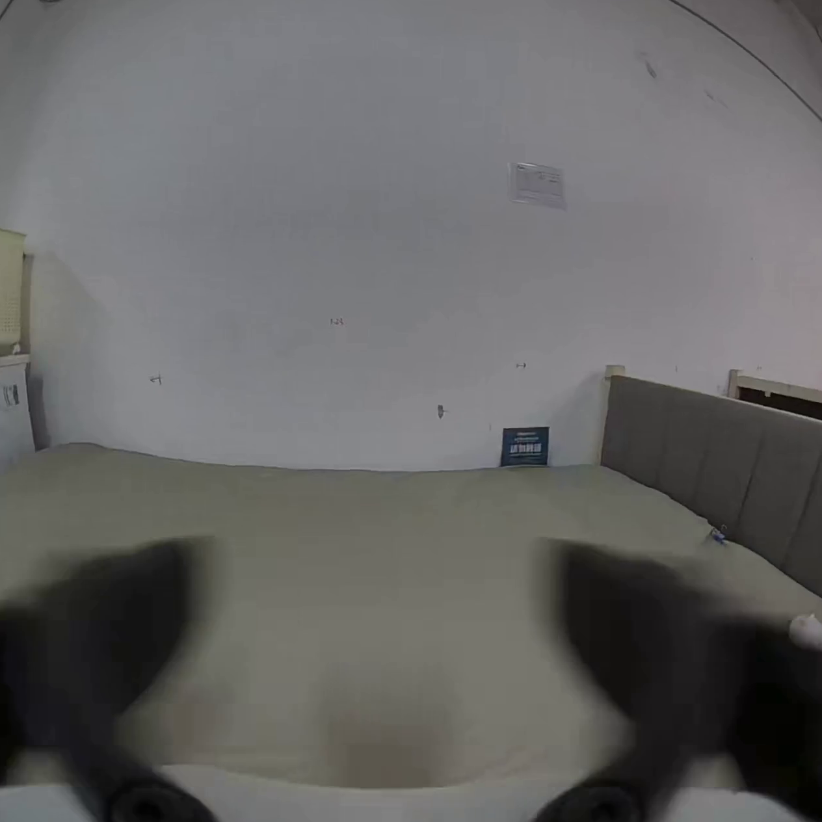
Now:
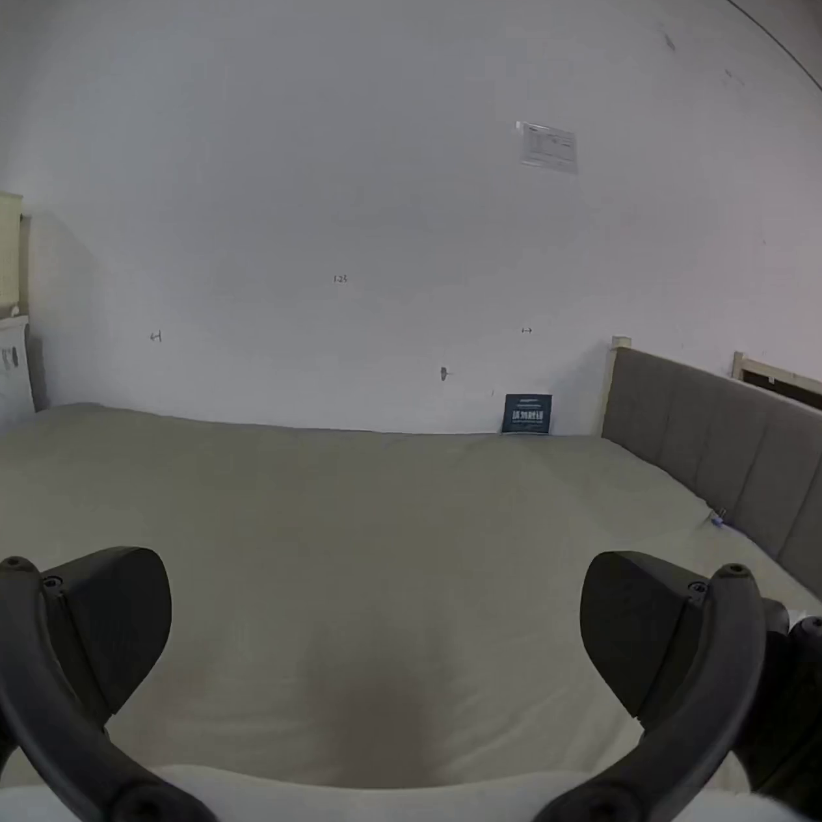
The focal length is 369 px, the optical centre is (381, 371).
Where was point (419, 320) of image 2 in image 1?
[414, 359]
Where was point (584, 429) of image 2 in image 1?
[583, 459]
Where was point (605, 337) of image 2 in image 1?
[599, 366]
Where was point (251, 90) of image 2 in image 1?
[246, 135]
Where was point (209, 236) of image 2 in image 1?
[208, 280]
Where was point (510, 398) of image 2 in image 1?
[508, 432]
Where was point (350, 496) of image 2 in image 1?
[351, 535]
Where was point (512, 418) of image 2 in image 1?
[510, 452]
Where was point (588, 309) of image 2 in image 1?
[580, 340]
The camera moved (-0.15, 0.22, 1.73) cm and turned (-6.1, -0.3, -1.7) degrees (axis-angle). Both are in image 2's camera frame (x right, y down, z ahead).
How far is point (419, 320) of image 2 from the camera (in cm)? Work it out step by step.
Same point in image 1: (414, 359)
Lens distortion: small
Without the rotation = (414, 359) rotated by (6.1, 0.3, 1.7) degrees = (417, 320)
Parallax in x = 417 - 419 = -2 px, too small to triangulate
Depth by eye ~ 113.3 cm
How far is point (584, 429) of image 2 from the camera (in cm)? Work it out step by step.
Same point in image 1: (583, 459)
Lens distortion: too large to triangulate
Depth by eye ~ 122.4 cm
